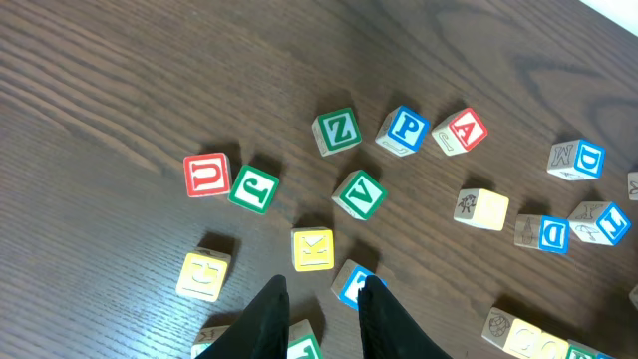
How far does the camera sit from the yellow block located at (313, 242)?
25.0 centimeters
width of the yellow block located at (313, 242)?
3.2 centimeters
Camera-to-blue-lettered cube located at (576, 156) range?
29.7 centimeters
